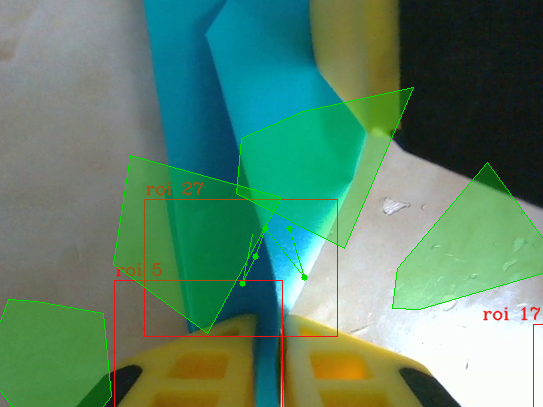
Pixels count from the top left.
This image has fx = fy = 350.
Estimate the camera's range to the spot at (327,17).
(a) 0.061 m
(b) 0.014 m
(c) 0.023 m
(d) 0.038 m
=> a
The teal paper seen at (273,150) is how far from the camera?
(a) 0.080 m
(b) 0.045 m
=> a
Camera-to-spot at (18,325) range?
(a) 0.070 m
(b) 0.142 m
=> a
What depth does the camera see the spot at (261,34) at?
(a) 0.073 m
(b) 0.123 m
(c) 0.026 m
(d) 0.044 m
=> a
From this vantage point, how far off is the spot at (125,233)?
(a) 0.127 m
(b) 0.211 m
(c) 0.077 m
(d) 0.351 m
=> c
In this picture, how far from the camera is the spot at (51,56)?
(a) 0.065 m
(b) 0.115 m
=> a
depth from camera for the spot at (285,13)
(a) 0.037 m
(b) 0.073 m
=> b
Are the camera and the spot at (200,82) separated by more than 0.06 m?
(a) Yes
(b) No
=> a
